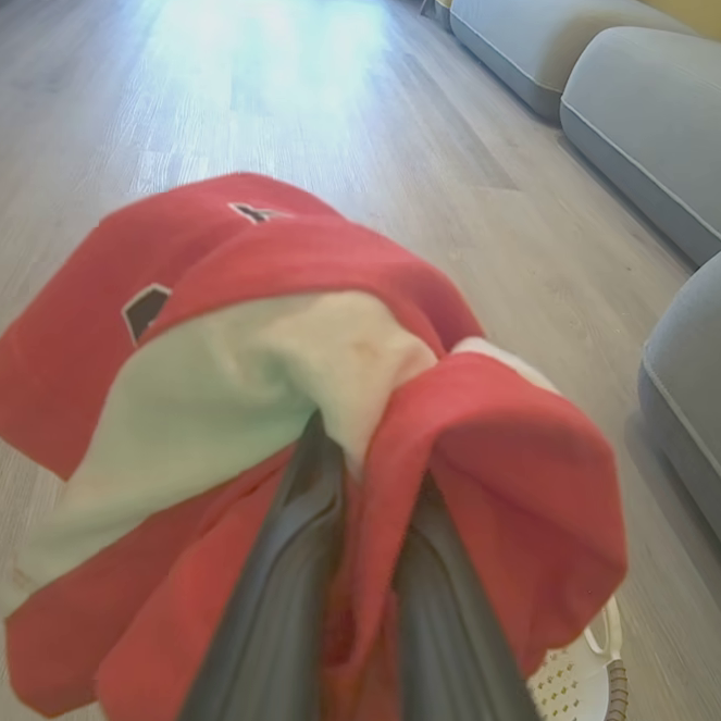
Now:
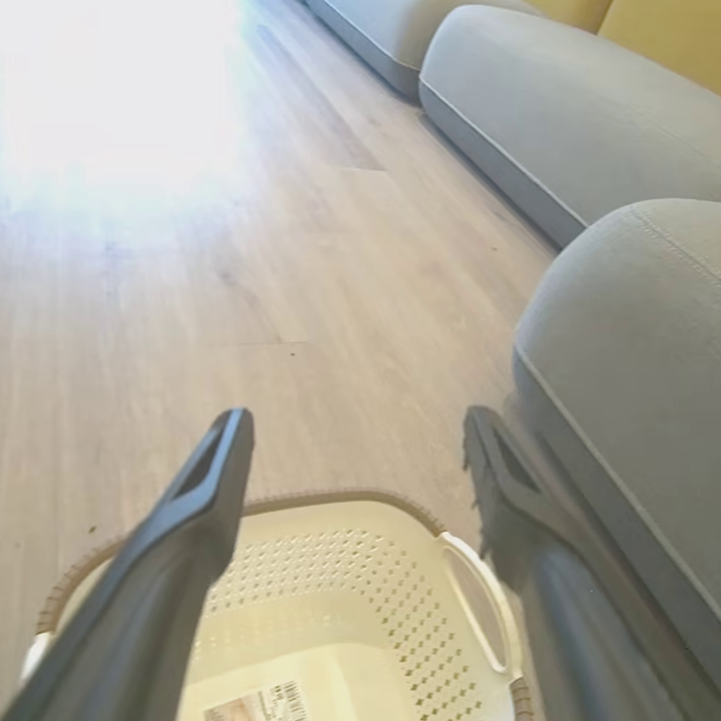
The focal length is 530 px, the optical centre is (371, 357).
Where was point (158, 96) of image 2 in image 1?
[312, 121]
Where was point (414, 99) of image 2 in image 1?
[554, 121]
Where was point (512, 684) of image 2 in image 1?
[610, 664]
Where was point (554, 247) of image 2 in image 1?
[692, 267]
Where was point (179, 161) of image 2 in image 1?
[328, 179]
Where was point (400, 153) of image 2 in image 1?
[535, 173]
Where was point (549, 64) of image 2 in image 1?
[699, 83]
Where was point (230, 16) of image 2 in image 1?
[378, 47]
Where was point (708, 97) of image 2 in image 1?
out of view
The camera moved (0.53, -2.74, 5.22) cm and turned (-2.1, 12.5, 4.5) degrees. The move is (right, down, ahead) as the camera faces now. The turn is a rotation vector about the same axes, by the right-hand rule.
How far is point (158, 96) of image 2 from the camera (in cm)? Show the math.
In image 1: (312, 121)
Lens distortion: small
Corrected for the turn = (312, 121) rotated by (2.1, -12.5, -4.5) degrees = (167, 94)
Shift in x = 167 - 158 = 9 px, too small to triangulate
Depth ≈ 129.8 cm
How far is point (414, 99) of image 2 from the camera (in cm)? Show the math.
In image 1: (554, 121)
Lens distortion: small
Corrected for the turn = (554, 121) rotated by (2.1, -12.5, -4.5) degrees = (415, 100)
Shift in x = 415 - 414 = 1 px, too small to triangulate
Depth ≈ 177.8 cm
